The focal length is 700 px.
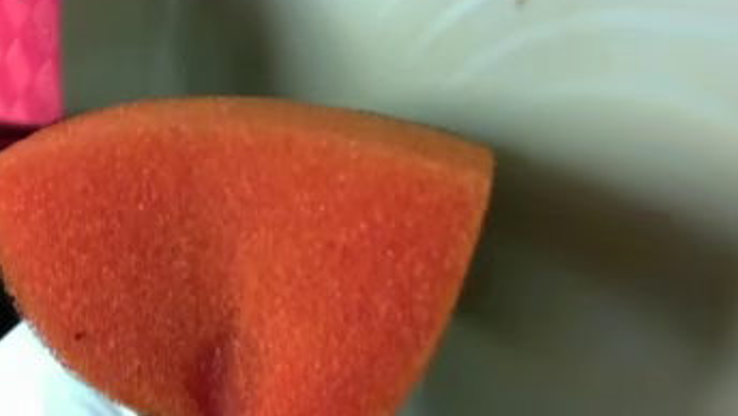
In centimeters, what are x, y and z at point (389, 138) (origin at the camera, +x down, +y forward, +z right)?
(-0.8, 8.1, 0.2)

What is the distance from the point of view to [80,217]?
0.253 ft

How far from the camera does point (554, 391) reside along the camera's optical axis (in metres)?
0.100

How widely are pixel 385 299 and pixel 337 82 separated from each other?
0.042m

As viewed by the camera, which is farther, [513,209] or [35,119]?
[35,119]

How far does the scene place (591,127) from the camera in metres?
0.086

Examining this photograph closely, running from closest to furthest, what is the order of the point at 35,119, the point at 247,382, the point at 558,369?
the point at 247,382
the point at 558,369
the point at 35,119

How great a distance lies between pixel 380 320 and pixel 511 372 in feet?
0.109

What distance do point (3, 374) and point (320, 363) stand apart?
0.611 ft

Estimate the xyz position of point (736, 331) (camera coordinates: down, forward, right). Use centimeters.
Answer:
(1.3, 8.3, 3.9)

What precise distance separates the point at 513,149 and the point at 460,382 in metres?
0.038

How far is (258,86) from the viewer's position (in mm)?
117

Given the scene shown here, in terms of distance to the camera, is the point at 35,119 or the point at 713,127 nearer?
the point at 713,127

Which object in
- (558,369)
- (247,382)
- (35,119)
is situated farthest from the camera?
(35,119)

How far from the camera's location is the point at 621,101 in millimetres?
83

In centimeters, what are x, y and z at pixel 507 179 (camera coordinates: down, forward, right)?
(-0.4, 9.4, 1.7)

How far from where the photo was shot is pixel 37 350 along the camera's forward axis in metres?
0.198

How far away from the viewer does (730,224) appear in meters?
0.081

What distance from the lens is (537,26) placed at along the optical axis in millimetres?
86

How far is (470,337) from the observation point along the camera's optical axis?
105mm

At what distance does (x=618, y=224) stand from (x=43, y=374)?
0.578 ft
